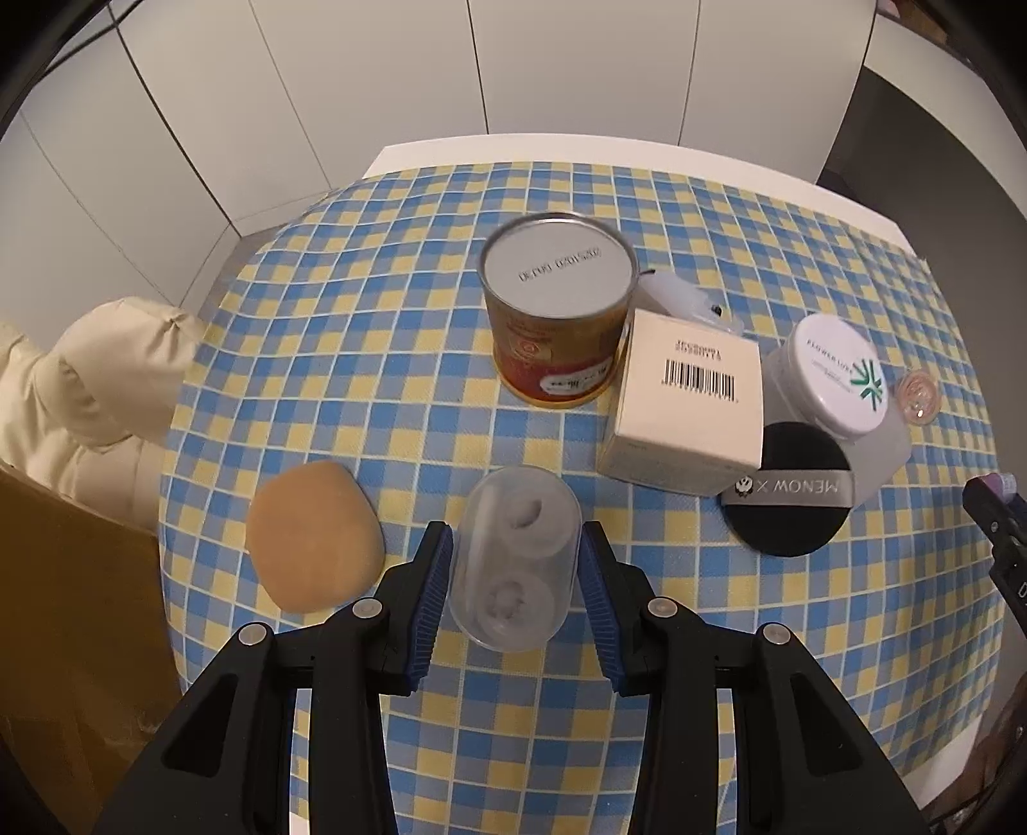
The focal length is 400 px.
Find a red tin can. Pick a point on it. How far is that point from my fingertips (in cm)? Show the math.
Where the fingertips would meet: at (510, 539), depth ~ 13.1 cm
Red tin can: at (557, 322), depth ~ 11.7 cm
Ahead = object depth - fingertip depth = 11.7 - 13.1 = -1.4 cm
Right of the fingertips ~ 1.4 cm
Down from the fingertips ~ -7.0 cm
Total distance = sqrt(ahead**2 + right**2 + down**2) = sqrt((-1.4)**2 + 1.4**2 + (-7.0)**2) = 7.3 cm
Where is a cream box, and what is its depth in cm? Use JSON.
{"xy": [690, 402], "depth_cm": 11.7}
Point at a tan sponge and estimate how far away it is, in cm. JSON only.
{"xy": [313, 535], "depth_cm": 14.3}
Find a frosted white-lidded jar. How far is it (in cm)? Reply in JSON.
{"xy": [835, 373], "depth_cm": 11.8}
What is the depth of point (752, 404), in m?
0.115
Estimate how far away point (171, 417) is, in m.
0.171
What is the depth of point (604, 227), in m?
0.128
